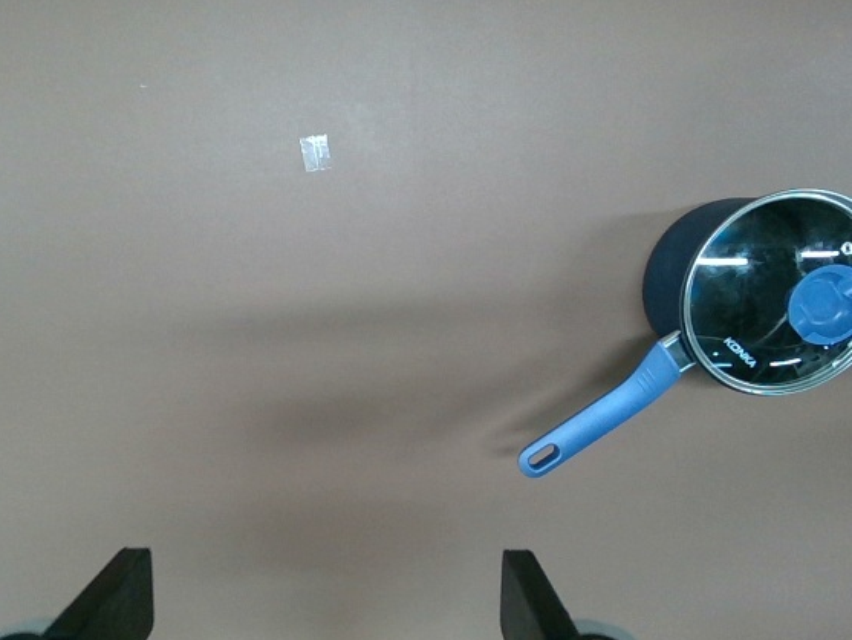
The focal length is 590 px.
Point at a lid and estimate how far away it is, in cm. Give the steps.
Location: (768, 284)
Endpoints: (767, 196), (767, 394)
Span in the image = 394 − 196 = 198 px
Actual span ≈ 17.1 cm
Depth = focal length × actual span / span in the image = 590 × 17.1 / 198 = 51.0 cm
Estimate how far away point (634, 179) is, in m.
0.544
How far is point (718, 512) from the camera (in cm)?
62.1
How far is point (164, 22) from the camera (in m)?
0.512
